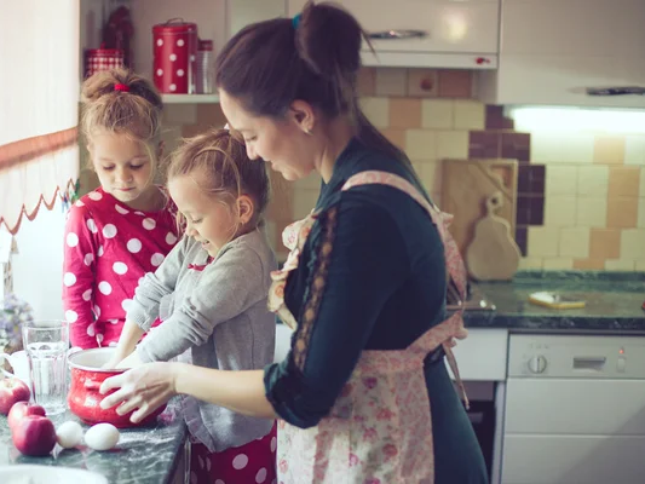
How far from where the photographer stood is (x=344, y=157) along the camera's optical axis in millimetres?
1320

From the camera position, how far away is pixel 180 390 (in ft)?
4.55

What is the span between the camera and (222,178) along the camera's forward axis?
1632 mm

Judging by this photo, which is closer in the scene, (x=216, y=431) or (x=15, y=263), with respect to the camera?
(x=216, y=431)

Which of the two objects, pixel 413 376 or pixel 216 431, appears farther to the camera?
pixel 216 431

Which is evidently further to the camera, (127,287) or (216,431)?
(127,287)

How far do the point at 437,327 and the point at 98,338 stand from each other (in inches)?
38.1

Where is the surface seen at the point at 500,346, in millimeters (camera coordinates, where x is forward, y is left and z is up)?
(2784, -544, -320)

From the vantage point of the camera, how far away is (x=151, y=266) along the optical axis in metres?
2.03

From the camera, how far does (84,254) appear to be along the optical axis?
2009 millimetres

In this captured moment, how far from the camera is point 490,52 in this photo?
9.53ft

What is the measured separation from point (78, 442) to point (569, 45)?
2.10 m

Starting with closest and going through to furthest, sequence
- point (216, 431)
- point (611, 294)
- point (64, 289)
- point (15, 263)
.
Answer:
point (216, 431), point (64, 289), point (15, 263), point (611, 294)

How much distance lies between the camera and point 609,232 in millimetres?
3362

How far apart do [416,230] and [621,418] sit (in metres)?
1.87

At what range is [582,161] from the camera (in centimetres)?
331

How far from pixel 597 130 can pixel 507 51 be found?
1.96 ft

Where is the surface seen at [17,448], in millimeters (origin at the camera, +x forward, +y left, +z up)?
(1424, 478, -323)

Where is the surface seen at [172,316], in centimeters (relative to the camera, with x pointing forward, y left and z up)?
(159, 26, -13)

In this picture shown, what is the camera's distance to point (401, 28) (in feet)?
9.46

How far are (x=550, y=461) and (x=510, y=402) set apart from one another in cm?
23

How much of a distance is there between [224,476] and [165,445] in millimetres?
280

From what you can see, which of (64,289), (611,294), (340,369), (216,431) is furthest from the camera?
(611,294)
